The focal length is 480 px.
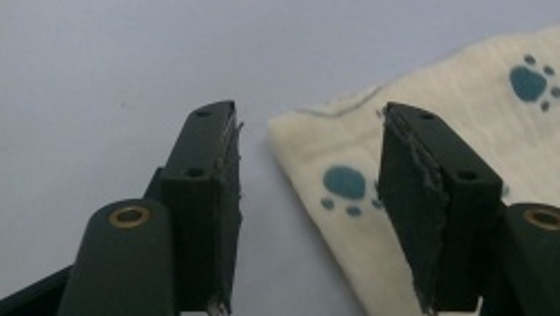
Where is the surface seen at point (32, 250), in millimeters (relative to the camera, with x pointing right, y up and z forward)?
(-60, -22, 116)

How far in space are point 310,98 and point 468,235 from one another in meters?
0.07

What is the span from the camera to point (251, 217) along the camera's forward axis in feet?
0.40

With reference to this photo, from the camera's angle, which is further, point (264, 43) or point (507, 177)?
point (264, 43)

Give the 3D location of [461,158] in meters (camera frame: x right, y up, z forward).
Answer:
(0.031, 0.000, 0.083)

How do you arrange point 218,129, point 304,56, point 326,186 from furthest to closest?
point 304,56 → point 326,186 → point 218,129

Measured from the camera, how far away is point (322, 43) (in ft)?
0.49

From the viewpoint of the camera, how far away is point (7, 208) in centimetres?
12.0

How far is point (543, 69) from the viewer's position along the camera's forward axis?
0.488 ft

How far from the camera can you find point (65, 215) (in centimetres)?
12.0

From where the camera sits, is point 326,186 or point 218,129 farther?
point 326,186

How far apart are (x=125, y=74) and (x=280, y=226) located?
0.07 meters

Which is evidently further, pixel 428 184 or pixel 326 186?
pixel 326 186

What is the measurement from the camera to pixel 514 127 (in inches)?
5.43

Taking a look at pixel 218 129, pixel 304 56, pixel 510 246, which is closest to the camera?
pixel 510 246

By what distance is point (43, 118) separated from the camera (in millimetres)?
134

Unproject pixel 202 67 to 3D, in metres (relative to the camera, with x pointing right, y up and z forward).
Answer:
(-0.023, 0.027, 0.145)

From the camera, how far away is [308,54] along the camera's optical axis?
14.8 centimetres

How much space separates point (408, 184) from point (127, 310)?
5.7 cm

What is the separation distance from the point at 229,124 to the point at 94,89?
63 millimetres

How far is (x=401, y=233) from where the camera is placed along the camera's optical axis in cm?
9.5

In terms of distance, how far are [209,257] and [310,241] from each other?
47 mm

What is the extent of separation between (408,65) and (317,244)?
0.07 metres
